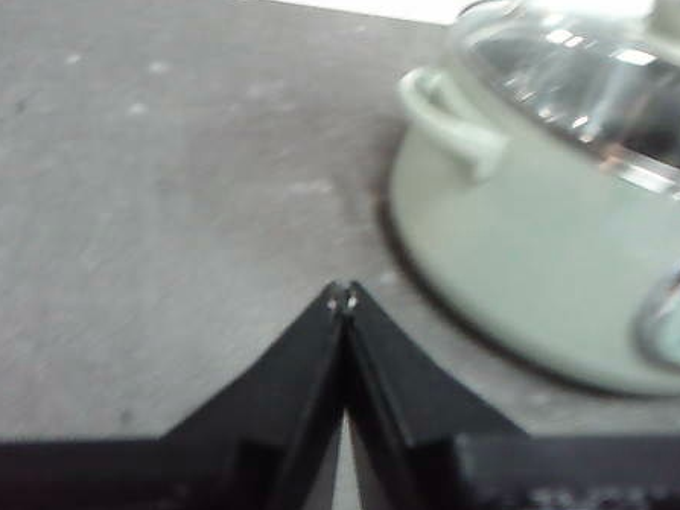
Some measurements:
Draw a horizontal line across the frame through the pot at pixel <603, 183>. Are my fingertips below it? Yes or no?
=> Yes.
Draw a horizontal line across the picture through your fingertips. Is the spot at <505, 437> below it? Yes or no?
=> Yes.
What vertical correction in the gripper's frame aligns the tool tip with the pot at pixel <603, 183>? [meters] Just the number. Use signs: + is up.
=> -0.04
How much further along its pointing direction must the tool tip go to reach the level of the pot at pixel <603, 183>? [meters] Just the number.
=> 0.17
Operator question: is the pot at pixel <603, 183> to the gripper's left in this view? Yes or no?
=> No.
